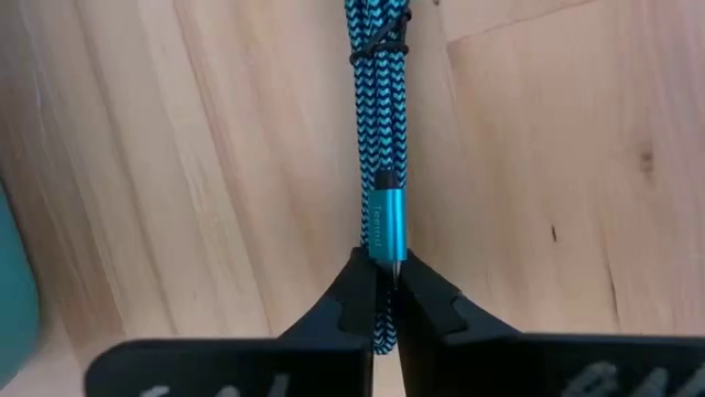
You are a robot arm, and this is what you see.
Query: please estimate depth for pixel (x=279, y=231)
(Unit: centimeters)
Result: 11.8cm
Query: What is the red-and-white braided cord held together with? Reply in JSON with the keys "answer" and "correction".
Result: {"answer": "a black tie", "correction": "the braided cord is blue and black, not red and white"}
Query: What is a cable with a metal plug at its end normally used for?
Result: It is normally used to connect devices so they can carry power or signals.
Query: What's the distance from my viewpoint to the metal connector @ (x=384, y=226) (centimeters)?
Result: 9.2cm
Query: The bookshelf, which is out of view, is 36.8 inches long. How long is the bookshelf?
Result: The bookshelf is 36.8 inches long.
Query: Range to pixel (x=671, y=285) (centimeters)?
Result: 9.9cm
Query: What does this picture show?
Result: A black gripper is positioned at a bundled blue-and-black braided cable with a shiny teal connector, lying on a light wooden surface.
